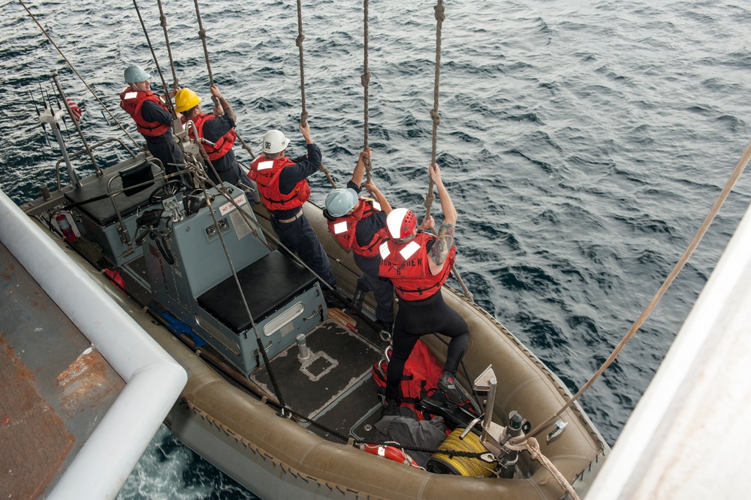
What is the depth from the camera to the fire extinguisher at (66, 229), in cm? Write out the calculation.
Edges: (57, 212), (73, 242)
Physical size across the view ≈ 41.6 cm
Size in the image = √((73 - 57)² + (242 - 212)²) = 34 px
Focal length ≈ 600 px
Depth = focal length × physical size / size in the image = 600 × 41.6 / 34 = 734.1 cm
